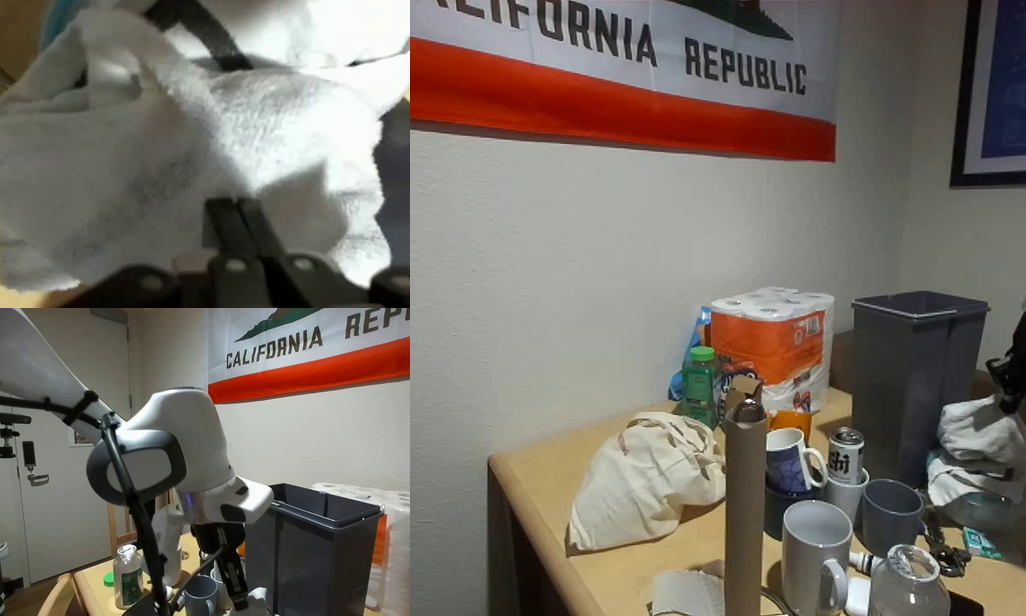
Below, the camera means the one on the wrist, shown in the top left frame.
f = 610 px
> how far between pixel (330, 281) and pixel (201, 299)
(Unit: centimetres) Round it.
My estimate is 3 centimetres.
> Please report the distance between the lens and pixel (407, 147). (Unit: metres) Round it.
The camera is 0.34 metres from pixel (407, 147).
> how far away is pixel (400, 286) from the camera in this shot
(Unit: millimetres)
Approximately 124 millimetres.
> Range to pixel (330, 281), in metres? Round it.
Around 0.13 metres.
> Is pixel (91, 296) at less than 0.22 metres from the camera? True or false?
True.
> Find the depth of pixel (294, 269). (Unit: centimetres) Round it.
It's 13 centimetres away.
